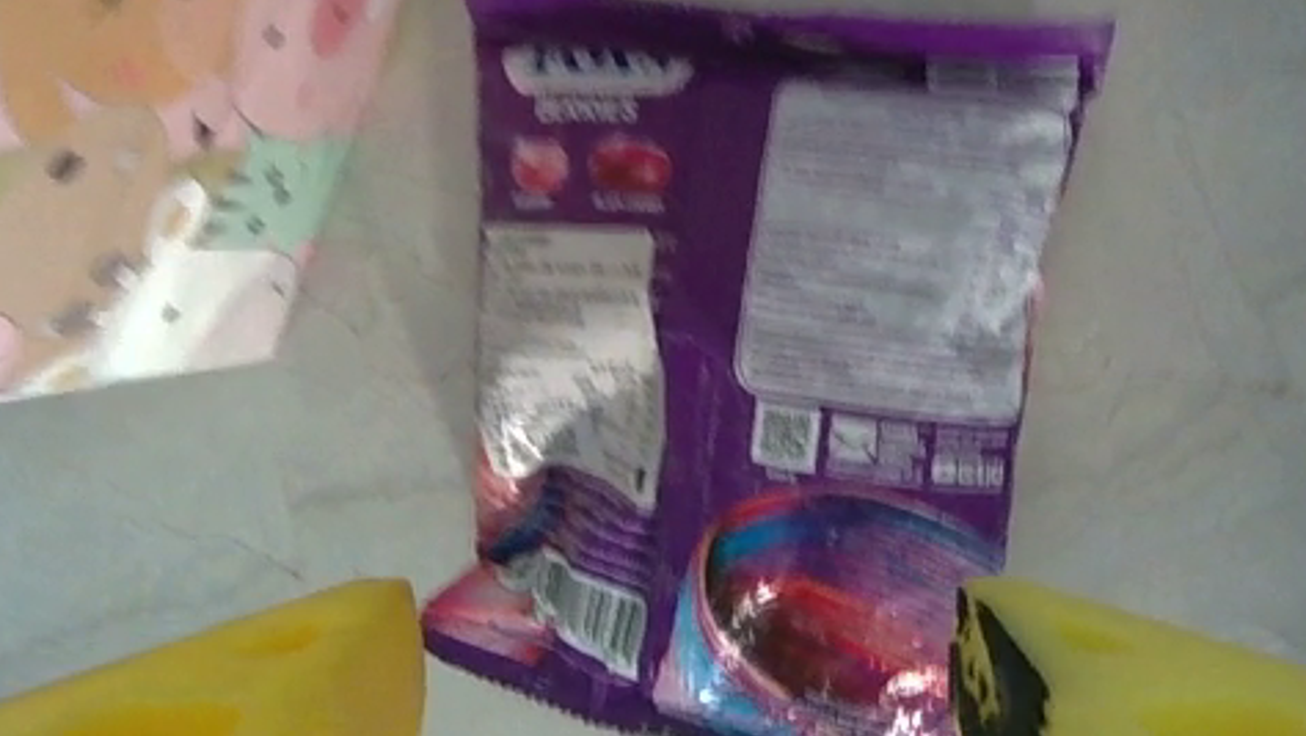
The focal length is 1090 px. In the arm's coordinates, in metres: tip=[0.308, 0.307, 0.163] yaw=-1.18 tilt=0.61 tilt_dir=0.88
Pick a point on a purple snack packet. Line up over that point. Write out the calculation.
Purple snack packet: at (770, 362)
Going straight down, the gripper lands at: (875, 453)
Offset right in the picture ≈ -0.019 m
Offset up in the picture ≈ 0.017 m
Picture right, in the arm's axes = (cos(yaw), sin(yaw)) = (cos(-1.18), sin(-1.18)) = (0.381, -0.925)
Picture up, in the arm's axes = (-sin(yaw), cos(yaw)) = (0.925, 0.381)
Move = offset right · picture right + offset up · picture up = -0.019 · (0.381, -0.925) + 0.017 · (0.925, 0.381) = (0.008, 0.024) m
New position = tip + move = (0.308, 0.307) + (0.008, 0.024) = (0.316, 0.331) m
Length of the move = √(0.008² + 0.024²) = 0.025 m
Already lined up (within 0.02 m)? 0.025 ≥ 0.02, so no
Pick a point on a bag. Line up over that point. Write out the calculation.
Bag: at (106, 6)
Going straight down, the gripper lands at: (875, 453)
Offset right in the picture ≈ -0.117 m
Offset up in the picture ≈ 0.080 m
Picture right, in the arm's axes = (cos(yaw), sin(yaw)) = (cos(-1.18), sin(-1.18)) = (0.381, -0.925)
Picture up, in the arm's axes = (-sin(yaw), cos(yaw)) = (0.925, 0.381)
Move = offset right · picture right + offset up · picture up = -0.117 · (0.381, -0.925) + 0.080 · (0.925, 0.381) = (0.029, 0.139) m
New position = tip + move = (0.308, 0.307) + (0.029, 0.139) = (0.337, 0.446) m
Length of the move = √(0.029² + 0.139²) = 0.142 m
Already lined up (within 0.02 m)? 0.142 ≥ 0.02, so no
